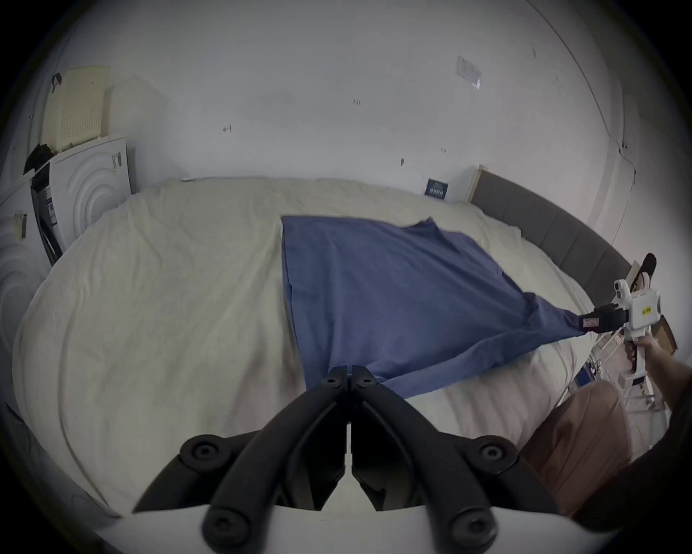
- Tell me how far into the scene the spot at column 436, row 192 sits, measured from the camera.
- Somewhere near 1.234 m.
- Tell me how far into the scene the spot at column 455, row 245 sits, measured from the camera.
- Somewhere near 0.520 m.
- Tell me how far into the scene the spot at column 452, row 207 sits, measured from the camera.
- Somewhere near 1.041 m.
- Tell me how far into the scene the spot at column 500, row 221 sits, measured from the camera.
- Somewhere near 0.963 m.
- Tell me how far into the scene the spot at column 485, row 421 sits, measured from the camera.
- Somewhere near 0.182 m.
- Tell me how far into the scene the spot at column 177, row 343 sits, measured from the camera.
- Somewhere near 0.189 m.
